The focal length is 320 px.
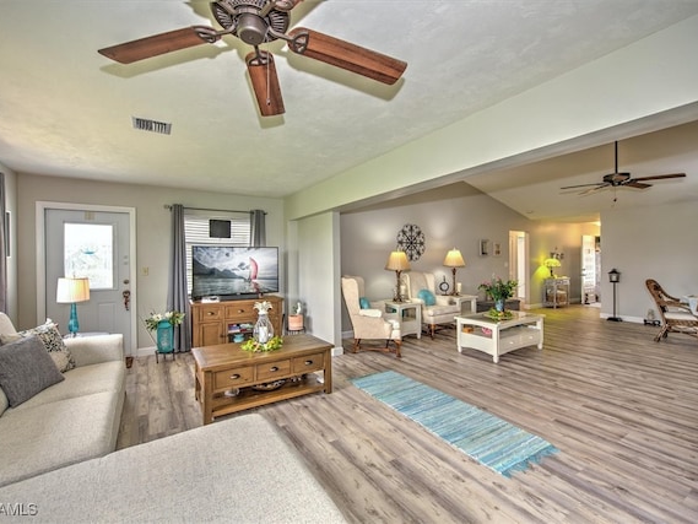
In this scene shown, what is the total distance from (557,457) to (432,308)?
3.61 metres

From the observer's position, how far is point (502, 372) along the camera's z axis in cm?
393

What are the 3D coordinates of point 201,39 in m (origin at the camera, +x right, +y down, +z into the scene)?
(-0.59, -0.89, 1.29)

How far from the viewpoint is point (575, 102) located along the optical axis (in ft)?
6.59

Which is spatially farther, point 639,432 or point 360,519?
point 639,432

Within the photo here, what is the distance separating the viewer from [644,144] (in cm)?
451

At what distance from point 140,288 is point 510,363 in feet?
17.3

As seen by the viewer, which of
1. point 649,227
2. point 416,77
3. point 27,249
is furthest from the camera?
point 649,227

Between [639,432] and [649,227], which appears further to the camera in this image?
[649,227]

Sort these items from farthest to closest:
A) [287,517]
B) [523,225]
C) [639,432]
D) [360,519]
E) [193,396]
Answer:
[523,225], [193,396], [639,432], [360,519], [287,517]

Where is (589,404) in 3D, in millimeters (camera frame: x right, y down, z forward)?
(2247, 1332, 3061)

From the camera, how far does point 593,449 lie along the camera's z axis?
2.35 metres

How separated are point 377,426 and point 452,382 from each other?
1316mm

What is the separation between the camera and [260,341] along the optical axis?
311cm

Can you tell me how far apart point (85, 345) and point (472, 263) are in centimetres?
716

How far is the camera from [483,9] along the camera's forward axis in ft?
4.92

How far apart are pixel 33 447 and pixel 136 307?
3.47 m

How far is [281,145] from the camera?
10.4 ft

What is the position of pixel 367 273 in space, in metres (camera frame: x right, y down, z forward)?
(0.34, 0.20, 6.01)

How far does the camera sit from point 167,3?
1.42m

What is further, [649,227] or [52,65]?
[649,227]

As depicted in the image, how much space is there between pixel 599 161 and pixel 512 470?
5.19 metres

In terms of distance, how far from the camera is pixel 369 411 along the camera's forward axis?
9.73 ft
